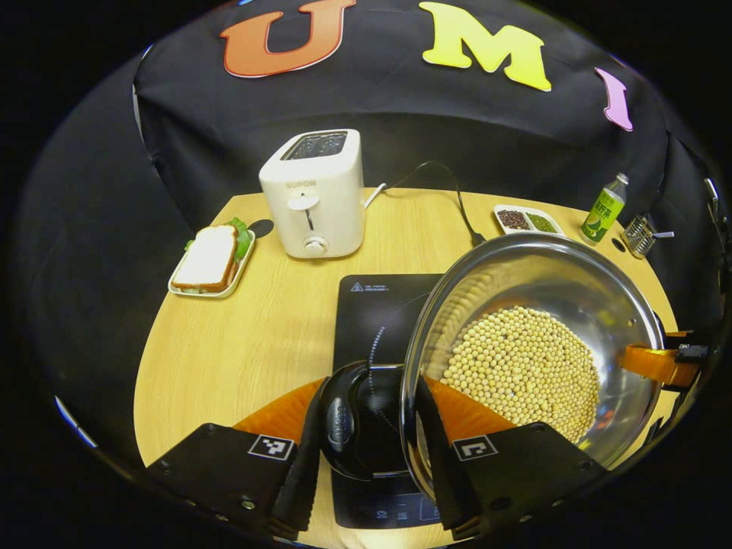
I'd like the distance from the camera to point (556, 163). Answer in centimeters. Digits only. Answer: 44.9
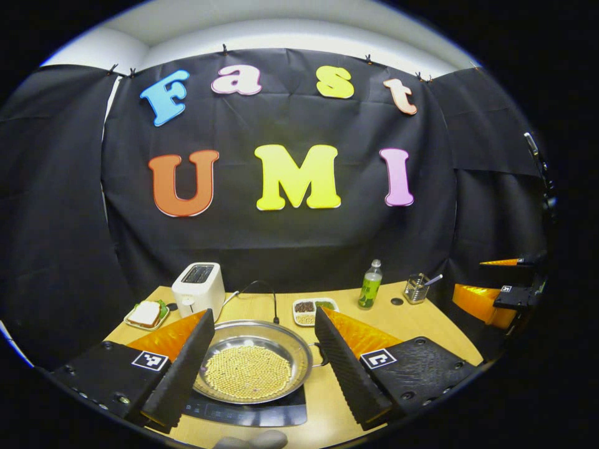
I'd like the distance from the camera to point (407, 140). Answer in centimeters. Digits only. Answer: 79.7
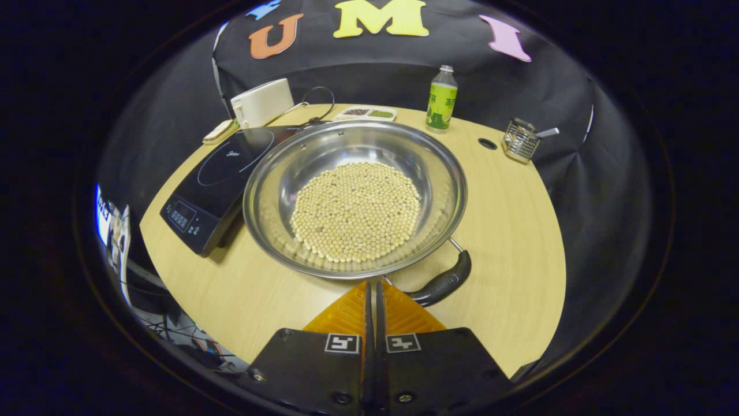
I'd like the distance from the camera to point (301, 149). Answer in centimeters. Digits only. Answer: 26.8
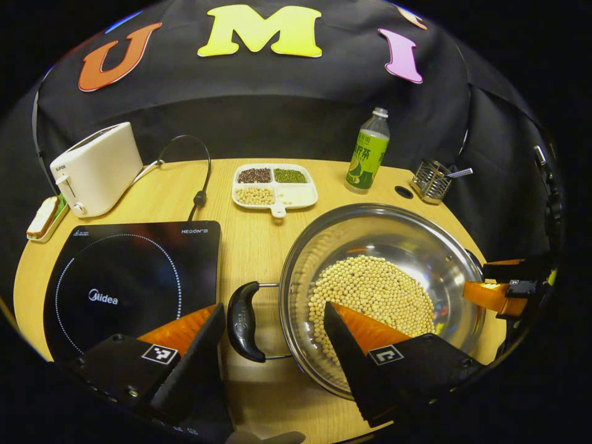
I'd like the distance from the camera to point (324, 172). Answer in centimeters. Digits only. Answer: 43.8
